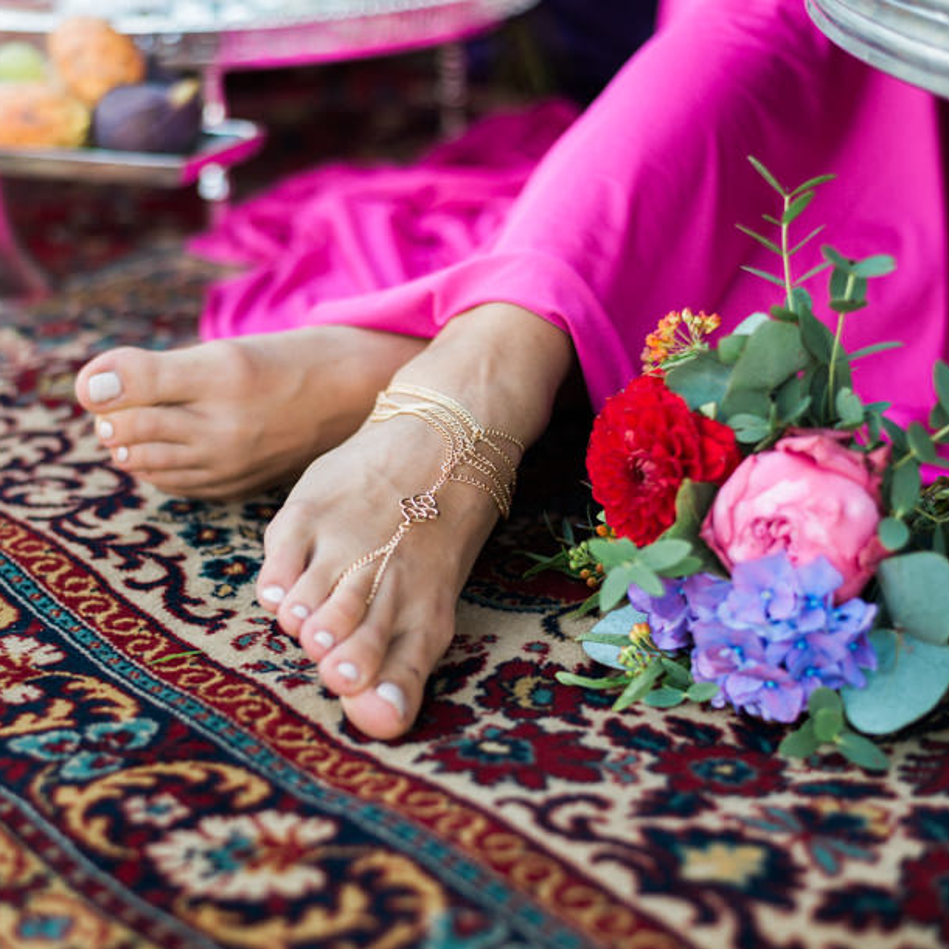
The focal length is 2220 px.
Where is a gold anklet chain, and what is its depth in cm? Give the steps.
Pixel: (455, 466)
Edges: (365, 603), (471, 413)
Size in pixels = sqrt((471 - 365)^2 + (603 - 413)^2) = 218 px
Physical size ≈ 9.0 cm
Distance = focal length * physical size / size in pixels = 2220 * 9.0 / 218 = 91.7 cm
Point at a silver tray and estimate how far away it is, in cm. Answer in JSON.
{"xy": [10, 163], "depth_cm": 120.8}
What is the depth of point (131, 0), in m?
1.404
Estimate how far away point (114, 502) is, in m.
1.029
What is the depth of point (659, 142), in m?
0.957
